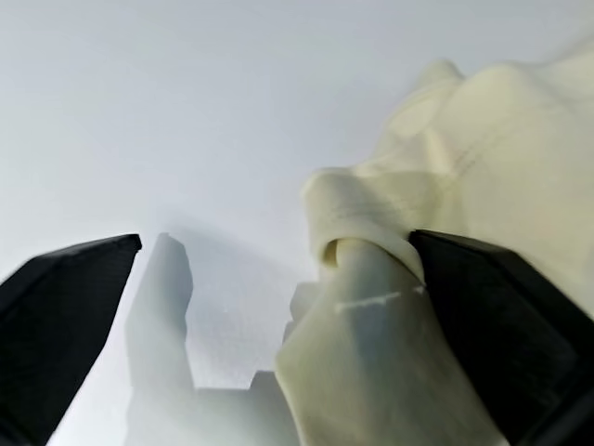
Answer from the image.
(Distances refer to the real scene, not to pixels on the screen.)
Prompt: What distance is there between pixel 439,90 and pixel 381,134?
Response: 3 centimetres

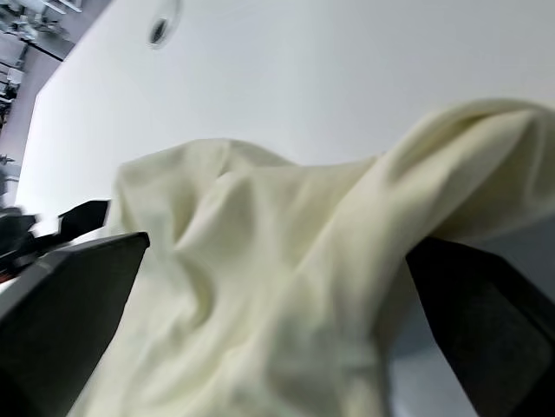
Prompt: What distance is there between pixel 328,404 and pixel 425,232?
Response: 7 centimetres

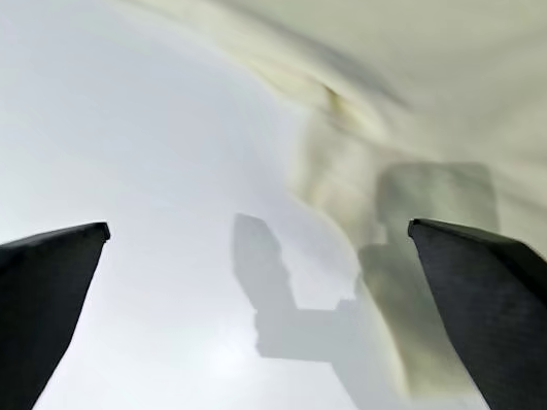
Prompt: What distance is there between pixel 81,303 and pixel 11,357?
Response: 3 centimetres

